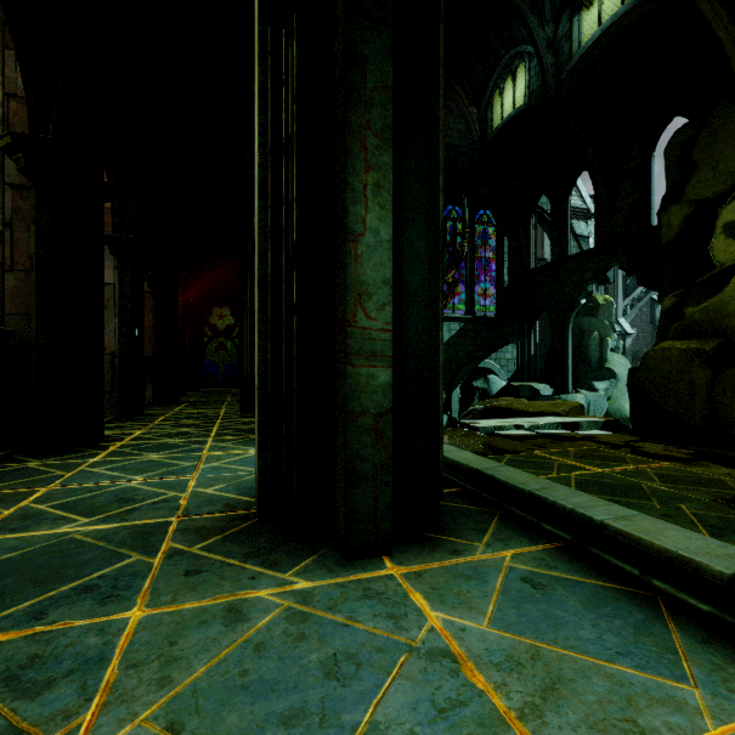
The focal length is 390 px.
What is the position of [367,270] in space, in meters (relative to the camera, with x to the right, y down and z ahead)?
(0.00, -0.46, 1.83)

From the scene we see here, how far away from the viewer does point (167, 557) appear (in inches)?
71.9

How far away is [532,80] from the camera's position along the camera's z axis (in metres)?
19.0

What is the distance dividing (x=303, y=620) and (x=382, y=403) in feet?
3.01

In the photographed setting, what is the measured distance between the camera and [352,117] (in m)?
1.81

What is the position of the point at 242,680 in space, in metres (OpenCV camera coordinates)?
(-0.36, 0.89, 1.10)

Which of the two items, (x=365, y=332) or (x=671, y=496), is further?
(x=671, y=496)

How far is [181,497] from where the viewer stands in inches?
106

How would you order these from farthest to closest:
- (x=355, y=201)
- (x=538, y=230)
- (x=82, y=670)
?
(x=538, y=230), (x=355, y=201), (x=82, y=670)

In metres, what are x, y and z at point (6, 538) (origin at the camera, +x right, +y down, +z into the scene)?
(-1.90, 0.90, 2.01)

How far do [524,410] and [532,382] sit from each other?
15.6m

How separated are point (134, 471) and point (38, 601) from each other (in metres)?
2.01

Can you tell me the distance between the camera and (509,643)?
1.27 meters

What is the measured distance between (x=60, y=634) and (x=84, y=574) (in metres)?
0.44

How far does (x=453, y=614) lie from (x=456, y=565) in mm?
367

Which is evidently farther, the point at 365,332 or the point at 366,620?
the point at 365,332

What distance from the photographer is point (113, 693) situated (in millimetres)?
1051

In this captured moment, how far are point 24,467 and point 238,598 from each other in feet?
10.8

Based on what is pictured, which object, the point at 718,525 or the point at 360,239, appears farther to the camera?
the point at 718,525

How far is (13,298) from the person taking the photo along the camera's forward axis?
4.23 m

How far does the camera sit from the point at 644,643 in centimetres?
128

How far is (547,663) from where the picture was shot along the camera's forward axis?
3.88ft

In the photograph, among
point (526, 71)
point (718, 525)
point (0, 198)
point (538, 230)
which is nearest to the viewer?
point (718, 525)
